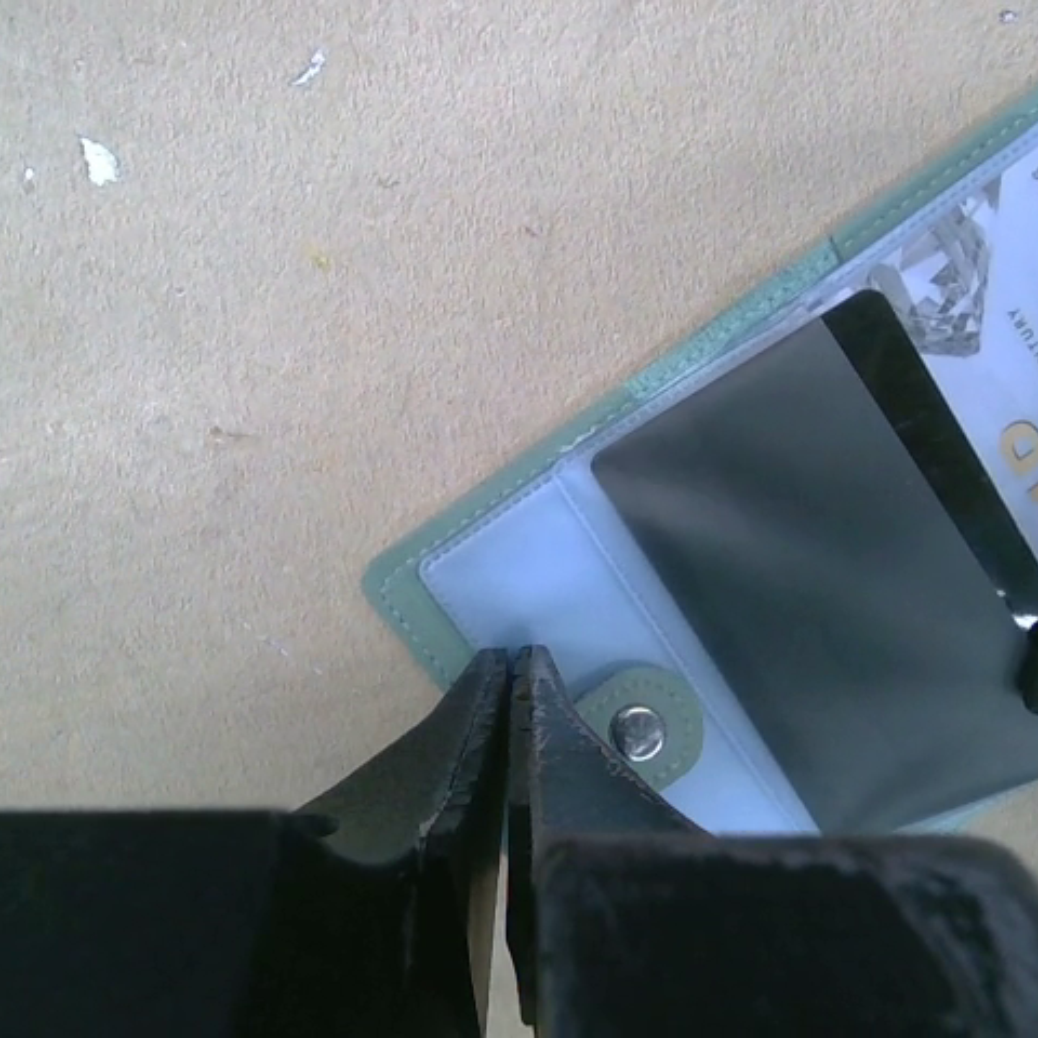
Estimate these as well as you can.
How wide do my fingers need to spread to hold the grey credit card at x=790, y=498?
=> 0.058 m.
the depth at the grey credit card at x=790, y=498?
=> 0.147 m.
